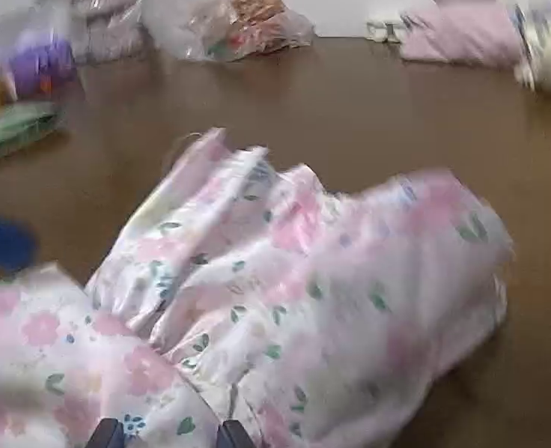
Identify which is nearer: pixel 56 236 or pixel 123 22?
pixel 56 236

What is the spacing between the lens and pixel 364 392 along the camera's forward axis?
14.7 centimetres

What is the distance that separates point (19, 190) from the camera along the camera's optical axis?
1.489 ft

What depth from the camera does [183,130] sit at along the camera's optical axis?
1.701 ft

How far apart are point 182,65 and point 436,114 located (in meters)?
0.470

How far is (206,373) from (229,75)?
60.4 cm

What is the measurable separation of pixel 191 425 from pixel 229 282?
6.1cm

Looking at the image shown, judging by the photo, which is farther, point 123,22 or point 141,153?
point 123,22

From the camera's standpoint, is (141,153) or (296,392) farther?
(141,153)

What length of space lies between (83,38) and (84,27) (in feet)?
0.097

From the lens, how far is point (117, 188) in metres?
0.415

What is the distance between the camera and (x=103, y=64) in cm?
100.9

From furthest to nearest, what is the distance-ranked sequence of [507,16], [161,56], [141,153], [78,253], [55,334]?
[161,56] > [507,16] > [141,153] > [78,253] > [55,334]

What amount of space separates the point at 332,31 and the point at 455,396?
0.763m

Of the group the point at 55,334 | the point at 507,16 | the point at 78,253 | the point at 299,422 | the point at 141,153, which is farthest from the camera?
the point at 507,16

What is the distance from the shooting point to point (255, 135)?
472 mm

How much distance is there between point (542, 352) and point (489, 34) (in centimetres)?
48.2

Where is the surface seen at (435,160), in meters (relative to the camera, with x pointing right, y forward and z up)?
(0.112, 0.378, 0.046)

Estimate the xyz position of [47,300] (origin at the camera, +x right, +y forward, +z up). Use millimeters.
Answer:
(-81, 187, -27)

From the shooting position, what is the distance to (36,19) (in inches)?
36.31

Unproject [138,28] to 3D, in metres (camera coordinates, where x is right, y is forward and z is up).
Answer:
(-0.256, 1.047, 0.395)

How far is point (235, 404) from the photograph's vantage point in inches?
5.55

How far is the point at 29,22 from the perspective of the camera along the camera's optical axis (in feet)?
2.998
